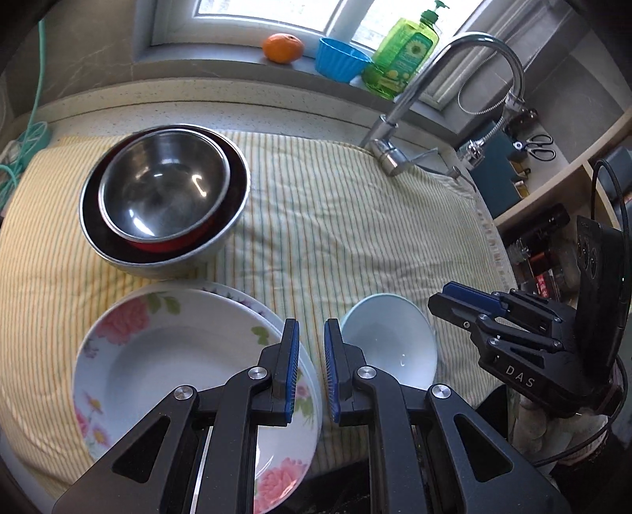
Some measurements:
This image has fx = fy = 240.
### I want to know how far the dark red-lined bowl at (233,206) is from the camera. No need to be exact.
17 cm.

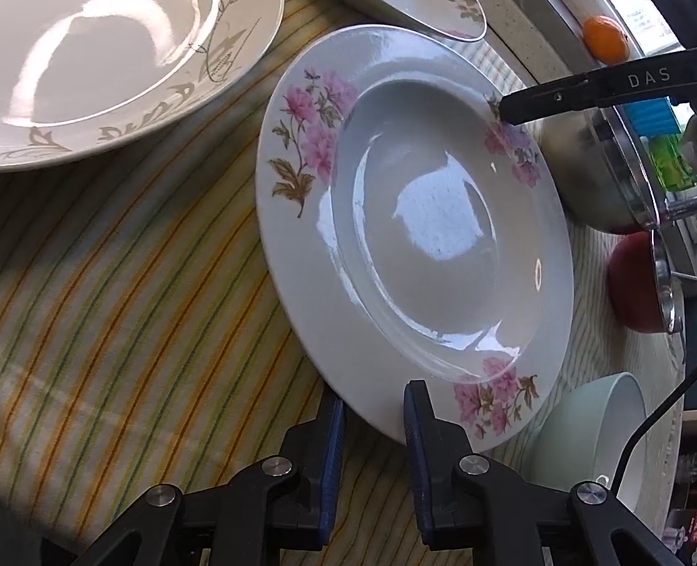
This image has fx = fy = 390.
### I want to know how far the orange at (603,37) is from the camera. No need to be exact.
34 cm.

